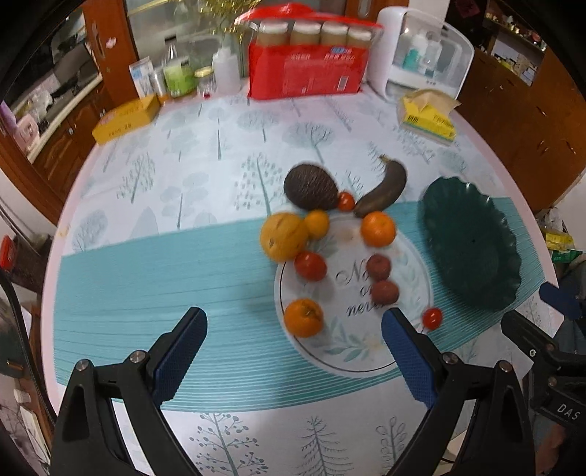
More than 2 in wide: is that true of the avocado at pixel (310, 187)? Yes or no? Yes.
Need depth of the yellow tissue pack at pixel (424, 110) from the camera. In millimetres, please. 360 mm from the camera.
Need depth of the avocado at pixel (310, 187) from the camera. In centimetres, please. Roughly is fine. The camera is 25 cm from the avocado at pixel (310, 187).
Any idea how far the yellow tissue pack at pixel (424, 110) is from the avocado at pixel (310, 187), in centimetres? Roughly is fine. Estimated: 37 cm.
